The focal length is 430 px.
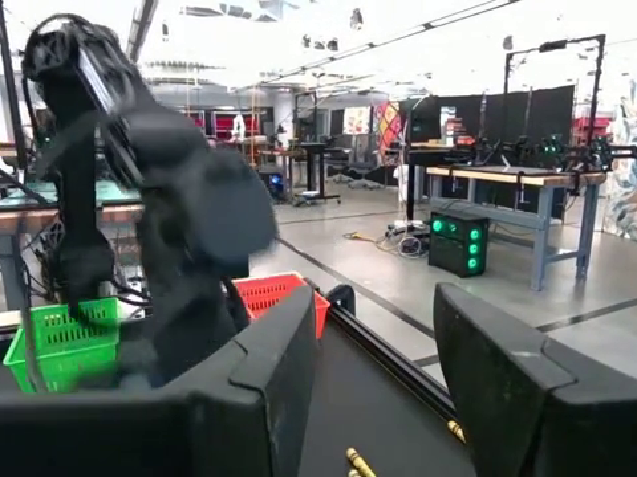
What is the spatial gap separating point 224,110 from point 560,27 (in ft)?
12.304

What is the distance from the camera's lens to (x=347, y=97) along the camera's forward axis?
5.507m

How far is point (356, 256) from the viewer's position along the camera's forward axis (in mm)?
3811

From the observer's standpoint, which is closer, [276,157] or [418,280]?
[418,280]

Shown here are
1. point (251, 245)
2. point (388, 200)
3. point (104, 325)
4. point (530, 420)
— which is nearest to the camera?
point (530, 420)

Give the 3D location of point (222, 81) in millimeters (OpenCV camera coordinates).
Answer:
(-1135, -1860, 5069)

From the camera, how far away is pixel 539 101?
329.0 centimetres

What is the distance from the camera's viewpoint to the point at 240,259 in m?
0.260

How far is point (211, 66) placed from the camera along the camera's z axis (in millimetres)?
4990

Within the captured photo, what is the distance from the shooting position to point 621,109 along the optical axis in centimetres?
376.1

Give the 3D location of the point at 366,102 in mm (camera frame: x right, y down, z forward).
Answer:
(623, -1744, 5451)

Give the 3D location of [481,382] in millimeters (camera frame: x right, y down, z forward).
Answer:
(30, 26, 78)

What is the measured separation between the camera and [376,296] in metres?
2.903

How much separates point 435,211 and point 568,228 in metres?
1.332

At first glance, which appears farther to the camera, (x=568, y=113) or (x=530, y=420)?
(x=568, y=113)

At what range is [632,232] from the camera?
3902mm

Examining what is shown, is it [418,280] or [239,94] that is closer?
[418,280]

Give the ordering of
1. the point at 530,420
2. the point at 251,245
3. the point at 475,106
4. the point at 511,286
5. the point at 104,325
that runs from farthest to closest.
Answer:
the point at 475,106 → the point at 511,286 → the point at 104,325 → the point at 251,245 → the point at 530,420

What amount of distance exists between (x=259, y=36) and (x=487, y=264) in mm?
3675

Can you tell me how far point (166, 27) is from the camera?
4.724m

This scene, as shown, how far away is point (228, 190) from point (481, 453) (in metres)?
0.214

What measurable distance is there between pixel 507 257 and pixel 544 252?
2.344 ft

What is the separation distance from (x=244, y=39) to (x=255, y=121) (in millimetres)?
942
